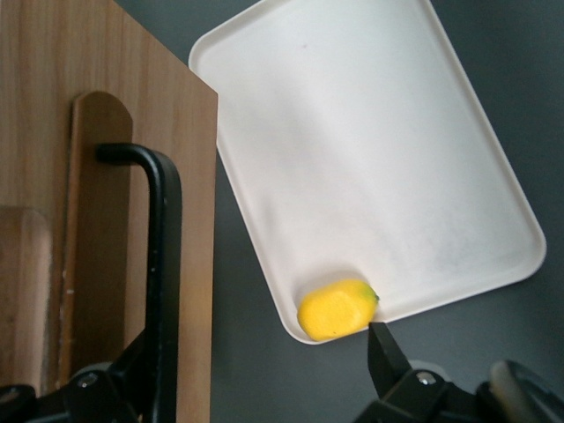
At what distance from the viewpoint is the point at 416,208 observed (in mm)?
344

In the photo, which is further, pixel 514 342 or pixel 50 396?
pixel 514 342

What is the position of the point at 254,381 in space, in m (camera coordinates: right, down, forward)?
(-0.037, 0.197, 0.392)

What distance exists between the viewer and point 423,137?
1.127ft

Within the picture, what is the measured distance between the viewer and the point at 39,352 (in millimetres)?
116

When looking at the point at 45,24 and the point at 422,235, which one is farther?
the point at 422,235

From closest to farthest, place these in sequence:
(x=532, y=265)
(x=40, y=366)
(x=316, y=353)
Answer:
(x=40, y=366) → (x=532, y=265) → (x=316, y=353)

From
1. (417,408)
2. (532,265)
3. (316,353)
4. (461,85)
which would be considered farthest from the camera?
(316,353)

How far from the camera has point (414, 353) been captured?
1.128 feet

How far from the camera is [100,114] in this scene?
13.7cm

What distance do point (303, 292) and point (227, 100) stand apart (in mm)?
241

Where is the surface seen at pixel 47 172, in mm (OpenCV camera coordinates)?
(-85, -14, 119)

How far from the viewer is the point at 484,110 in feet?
1.075

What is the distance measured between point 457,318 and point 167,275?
0.314 meters

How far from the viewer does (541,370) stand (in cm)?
31.2

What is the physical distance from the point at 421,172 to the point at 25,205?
32.4cm

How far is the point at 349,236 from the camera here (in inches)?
14.26

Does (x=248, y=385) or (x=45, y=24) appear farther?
(x=248, y=385)

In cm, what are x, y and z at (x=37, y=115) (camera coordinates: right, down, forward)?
(-8.6, -3.3, 11.6)

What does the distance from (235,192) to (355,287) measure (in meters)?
0.174

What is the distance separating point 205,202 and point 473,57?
0.980ft

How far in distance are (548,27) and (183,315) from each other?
399 mm

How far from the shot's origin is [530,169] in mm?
316
